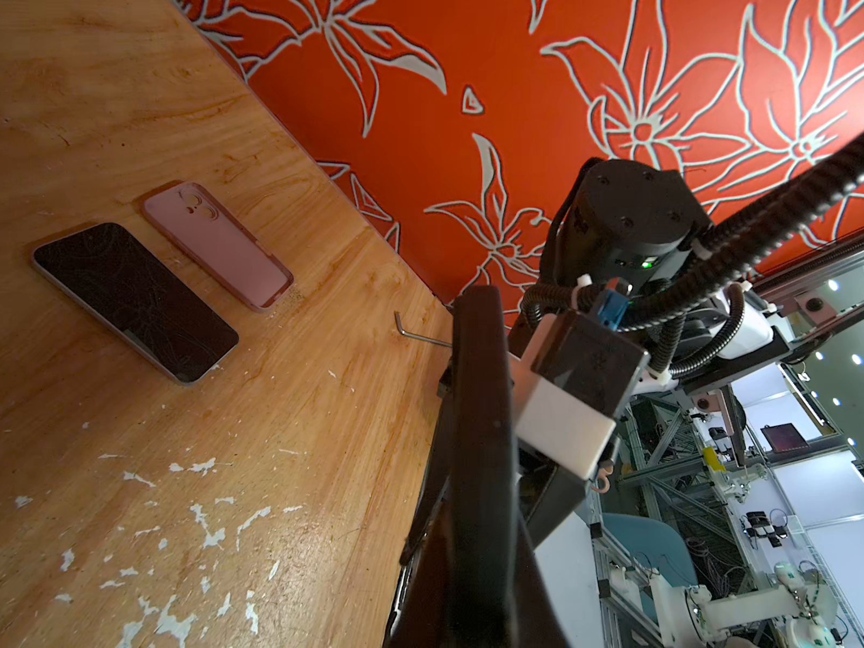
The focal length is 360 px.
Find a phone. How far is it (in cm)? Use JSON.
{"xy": [99, 264], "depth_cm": 31.2}
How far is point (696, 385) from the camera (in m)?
0.415
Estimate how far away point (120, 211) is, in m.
0.350
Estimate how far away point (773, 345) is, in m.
0.377
